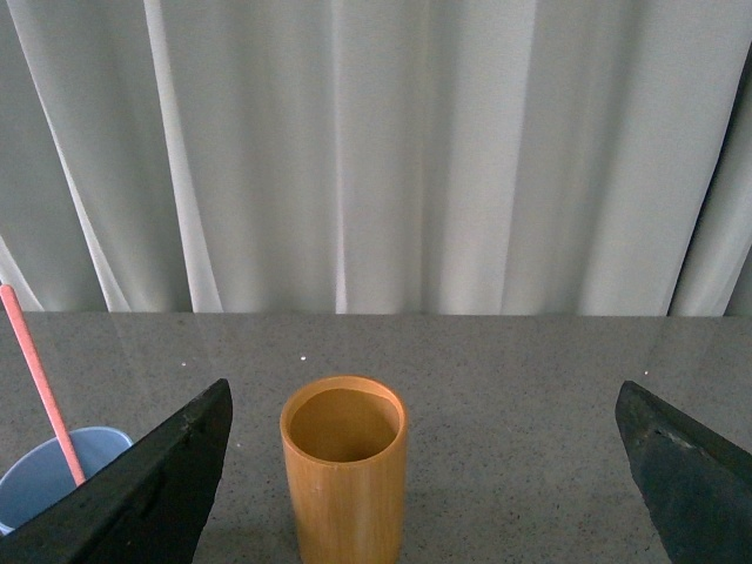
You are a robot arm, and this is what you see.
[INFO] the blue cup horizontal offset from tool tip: left by 230 millimeters
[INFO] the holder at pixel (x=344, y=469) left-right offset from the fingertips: left by 26 millimeters
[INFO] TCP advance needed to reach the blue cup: 136 millimeters
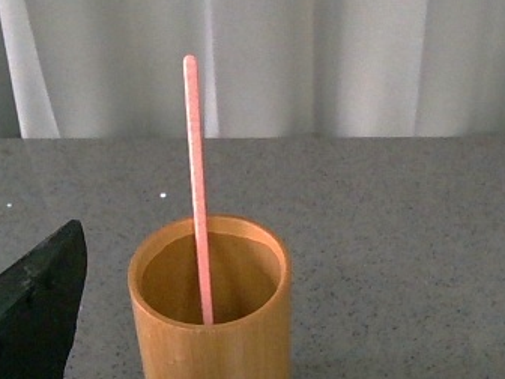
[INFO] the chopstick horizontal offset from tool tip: left by 48 millimeters
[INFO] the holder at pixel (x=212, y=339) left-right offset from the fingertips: left by 35 millimeters
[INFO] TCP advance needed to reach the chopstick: 183 millimeters
